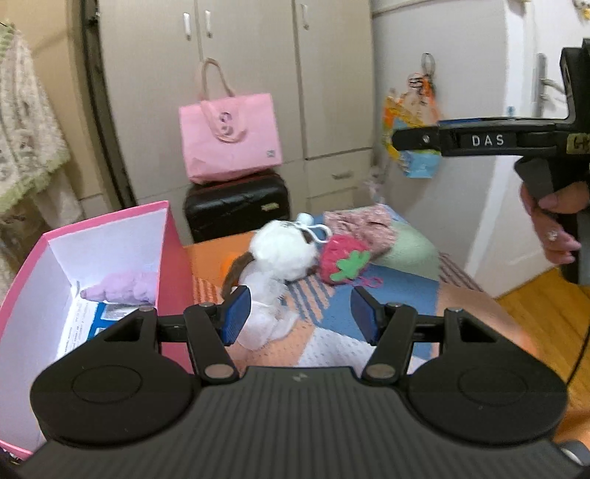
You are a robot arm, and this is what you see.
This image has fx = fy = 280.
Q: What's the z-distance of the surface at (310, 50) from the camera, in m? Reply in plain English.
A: 0.889 metres.
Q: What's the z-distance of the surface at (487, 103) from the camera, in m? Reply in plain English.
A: 0.567 metres.
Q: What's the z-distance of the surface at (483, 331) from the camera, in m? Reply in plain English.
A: 0.070 metres.
